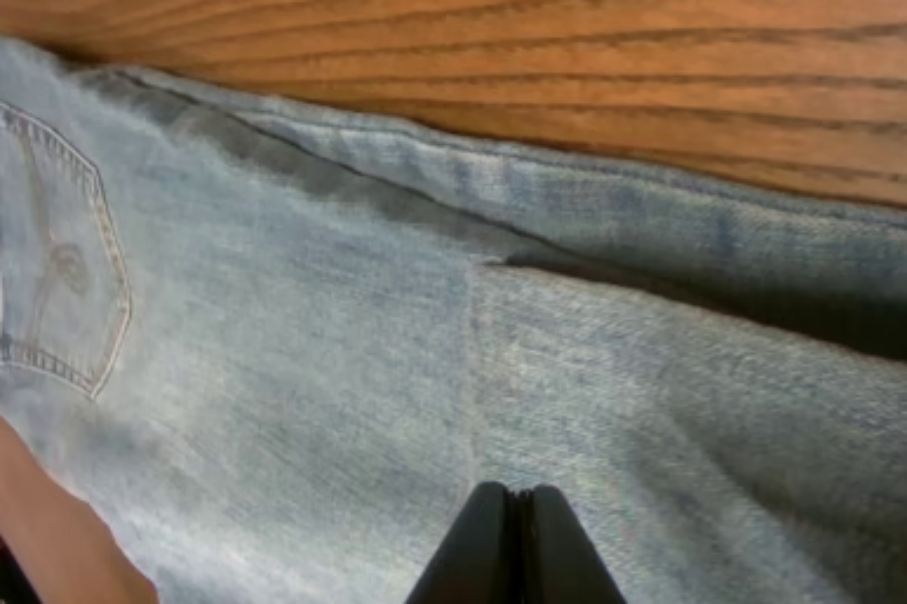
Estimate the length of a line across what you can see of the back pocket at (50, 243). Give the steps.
True size ≈ 12.5 cm
Endpoints: (38, 122), (64, 379)
Apparent size = √((64 - 38)² + (379 - 122)²) = 258 px
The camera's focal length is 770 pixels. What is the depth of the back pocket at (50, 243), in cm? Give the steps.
Depth = focal length · true size / apparent size = 770 · 12.5 / 258 = 37.3 cm
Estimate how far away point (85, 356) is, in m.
0.355
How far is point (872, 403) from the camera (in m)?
0.119
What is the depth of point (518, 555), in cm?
8.4
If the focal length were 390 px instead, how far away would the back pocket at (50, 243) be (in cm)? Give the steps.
Depth = focal length · true size / apparent size = 390 · 12.5 / 258 = 18.9 cm
